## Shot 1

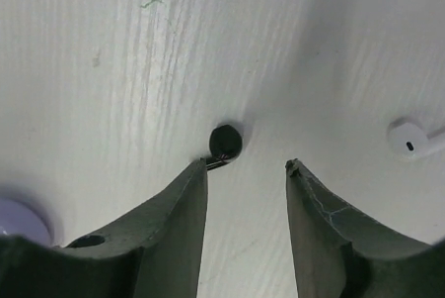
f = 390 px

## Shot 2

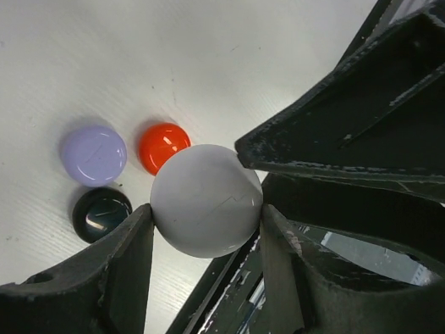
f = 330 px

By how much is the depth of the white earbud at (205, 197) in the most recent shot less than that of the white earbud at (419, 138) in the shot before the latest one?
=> 0.034 meters
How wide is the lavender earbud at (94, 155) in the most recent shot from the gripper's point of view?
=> Roughly 0.049 meters
